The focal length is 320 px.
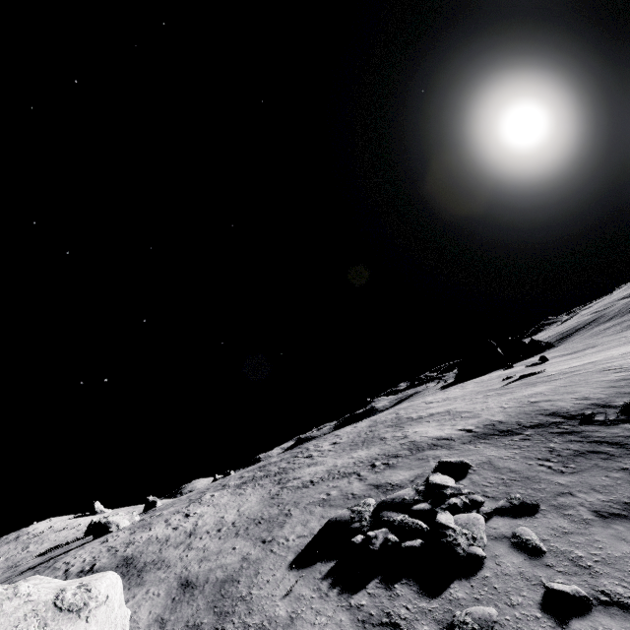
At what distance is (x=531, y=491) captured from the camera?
9.99 m

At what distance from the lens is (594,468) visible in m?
10.4

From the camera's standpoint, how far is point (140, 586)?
36.7 ft

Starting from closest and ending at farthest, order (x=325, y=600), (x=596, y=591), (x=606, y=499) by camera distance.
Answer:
(x=596, y=591) < (x=325, y=600) < (x=606, y=499)

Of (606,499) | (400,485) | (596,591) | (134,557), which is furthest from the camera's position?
(134,557)

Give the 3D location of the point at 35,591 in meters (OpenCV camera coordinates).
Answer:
(-5.70, 5.64, 6.43)

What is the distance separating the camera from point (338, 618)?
23.3 feet

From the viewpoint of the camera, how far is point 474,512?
9.46m

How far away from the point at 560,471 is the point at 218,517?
16.0m

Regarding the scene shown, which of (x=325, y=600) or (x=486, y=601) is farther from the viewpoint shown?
(x=325, y=600)

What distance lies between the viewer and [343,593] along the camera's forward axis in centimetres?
783

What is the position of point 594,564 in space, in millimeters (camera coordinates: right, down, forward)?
(6011, 5375, 6785)

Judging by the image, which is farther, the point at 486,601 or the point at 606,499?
the point at 606,499

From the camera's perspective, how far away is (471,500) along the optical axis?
10.1 metres

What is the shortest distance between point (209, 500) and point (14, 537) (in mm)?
61690

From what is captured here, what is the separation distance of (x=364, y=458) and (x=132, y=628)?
13.3m

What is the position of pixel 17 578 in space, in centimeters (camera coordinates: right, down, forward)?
(-1709, 1511, 1808)

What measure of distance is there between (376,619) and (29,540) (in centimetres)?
7135

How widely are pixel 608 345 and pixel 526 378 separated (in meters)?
30.7

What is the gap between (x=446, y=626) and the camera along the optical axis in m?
6.25

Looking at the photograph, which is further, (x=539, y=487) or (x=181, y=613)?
(x=539, y=487)

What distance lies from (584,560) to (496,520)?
88.9 inches

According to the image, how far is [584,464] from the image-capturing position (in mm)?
10766
